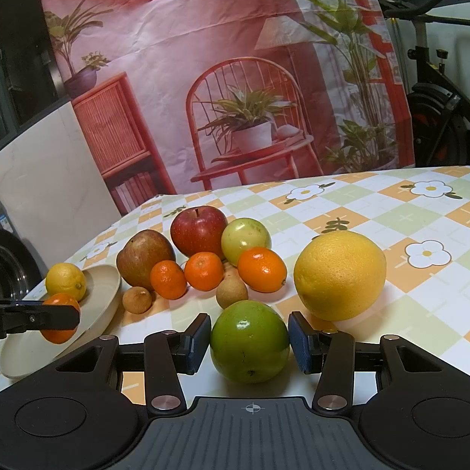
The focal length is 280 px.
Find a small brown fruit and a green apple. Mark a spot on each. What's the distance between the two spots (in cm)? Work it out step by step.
Small brown fruit: at (137, 300), depth: about 26.7 cm
Green apple: at (244, 234), depth: about 26.8 cm
Gap in the image plane: about 12.7 cm
Depth gap = 26.8 - 26.7 = 0.1 cm
Total distance = sqrt(gap in the image plane^2 + depth gap^2) = sqrt(12.7^2 + 0.1^2) = 12.7 cm
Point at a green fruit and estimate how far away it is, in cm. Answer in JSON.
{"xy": [248, 338], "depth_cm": 13.1}
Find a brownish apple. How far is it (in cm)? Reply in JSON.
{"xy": [148, 247], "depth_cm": 28.7}
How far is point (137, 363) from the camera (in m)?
0.092
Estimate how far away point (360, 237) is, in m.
0.173
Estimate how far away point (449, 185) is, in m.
0.298
